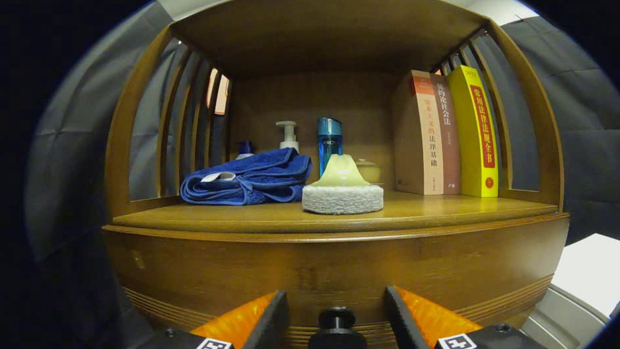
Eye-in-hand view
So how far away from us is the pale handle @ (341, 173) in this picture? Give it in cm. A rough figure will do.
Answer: 21 centimetres
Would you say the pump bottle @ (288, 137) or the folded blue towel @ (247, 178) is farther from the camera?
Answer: the pump bottle
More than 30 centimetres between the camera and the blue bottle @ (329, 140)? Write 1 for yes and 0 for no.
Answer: 1
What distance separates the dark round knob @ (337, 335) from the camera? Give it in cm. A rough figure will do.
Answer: 9 centimetres
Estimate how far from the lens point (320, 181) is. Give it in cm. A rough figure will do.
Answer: 22 centimetres
